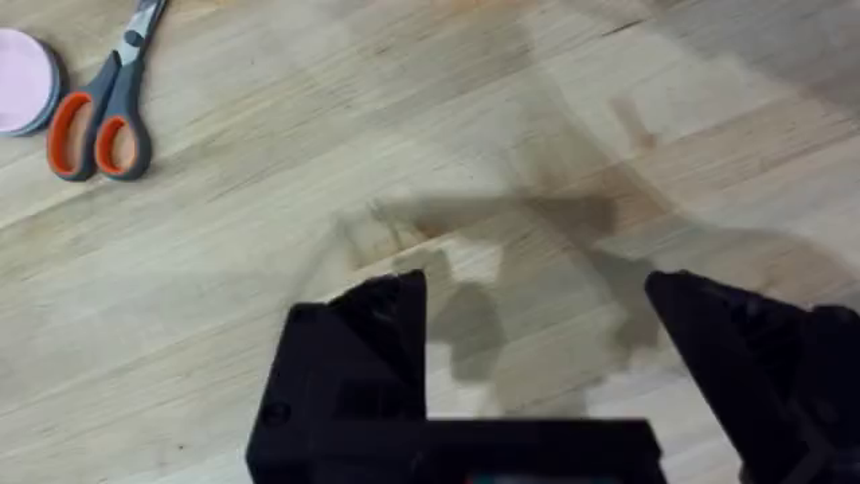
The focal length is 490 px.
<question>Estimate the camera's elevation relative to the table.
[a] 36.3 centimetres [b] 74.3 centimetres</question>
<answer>a</answer>
